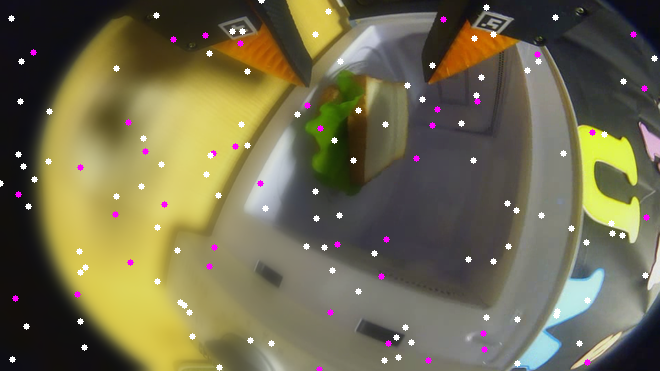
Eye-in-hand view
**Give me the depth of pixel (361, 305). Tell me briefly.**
Its depth is about 8.5 cm.

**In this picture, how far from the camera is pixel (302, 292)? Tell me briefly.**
It's about 10.1 cm away.

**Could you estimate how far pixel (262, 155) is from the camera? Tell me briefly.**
The depth is 17.9 cm.

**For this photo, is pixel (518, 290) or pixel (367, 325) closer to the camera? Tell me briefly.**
Pixel (518, 290) is closest.

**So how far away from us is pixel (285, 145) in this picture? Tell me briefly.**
About 18.7 cm.

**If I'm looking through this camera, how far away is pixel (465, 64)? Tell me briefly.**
Roughly 9.3 cm from the viewpoint.

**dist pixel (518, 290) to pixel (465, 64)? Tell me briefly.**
Estimated: 13.9 cm.

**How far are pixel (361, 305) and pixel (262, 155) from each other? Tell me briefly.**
14.7 cm

